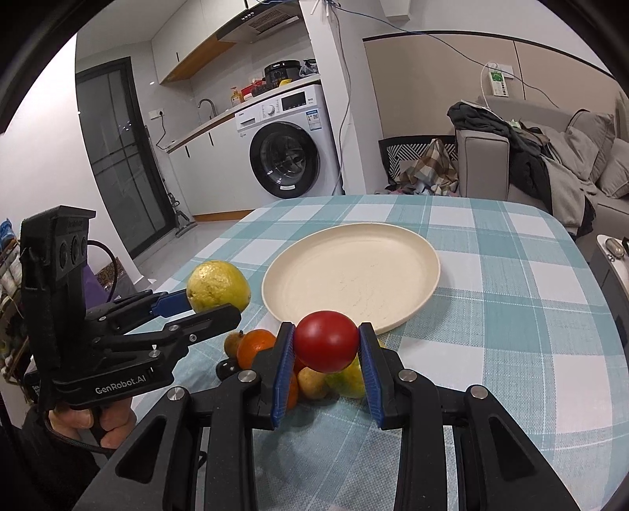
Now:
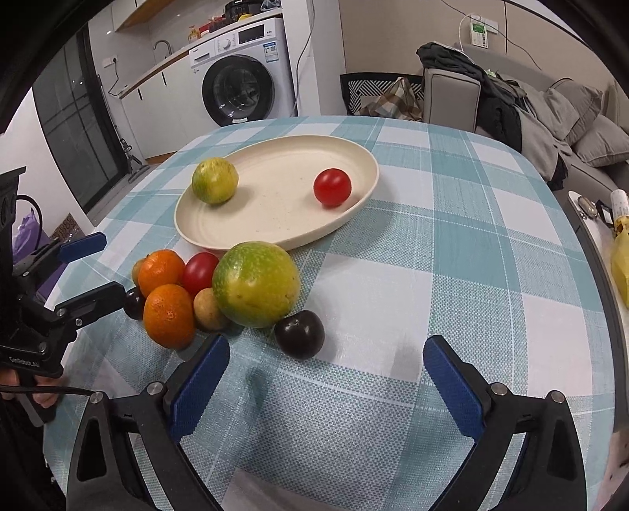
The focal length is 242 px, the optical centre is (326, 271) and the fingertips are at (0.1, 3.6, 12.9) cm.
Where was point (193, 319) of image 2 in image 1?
[298, 392]
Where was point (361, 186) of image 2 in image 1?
[425, 276]
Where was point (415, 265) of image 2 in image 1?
[471, 342]
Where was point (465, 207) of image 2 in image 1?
[507, 285]
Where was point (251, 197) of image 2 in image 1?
[329, 282]
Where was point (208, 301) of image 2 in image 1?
[315, 378]
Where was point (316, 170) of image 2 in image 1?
[384, 258]
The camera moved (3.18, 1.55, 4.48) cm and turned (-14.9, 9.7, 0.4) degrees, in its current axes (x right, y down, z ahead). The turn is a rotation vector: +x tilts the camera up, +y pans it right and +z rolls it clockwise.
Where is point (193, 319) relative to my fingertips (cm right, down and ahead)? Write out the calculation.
In image 1: (298, 392)
Lens distortion: too large to triangulate
Depth ~ 12.6 cm
Right of the camera ~ -7.9 cm
Down from the camera ~ 2.9 cm
From the fingertips = (right, down, depth) - fingertips = (-7.9, 2.9, 12.6) - (0.1, 3.6, 12.9) = (-8.0, -0.7, -0.3) cm
Would the fingertips close on that exact spot? no
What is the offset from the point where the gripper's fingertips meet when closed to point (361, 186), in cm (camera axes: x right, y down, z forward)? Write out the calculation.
In image 1: (425, 276)
Lens distortion: too large to triangulate
Depth ~ 20.8 cm
Right of the camera ~ 3.2 cm
Down from the camera ~ -7.7 cm
From the fingertips = (right, down, depth) - fingertips = (3.2, -7.7, 20.8) - (0.1, 3.6, 12.9) = (3.1, -11.3, 7.9) cm
Would the fingertips close on that exact spot? no
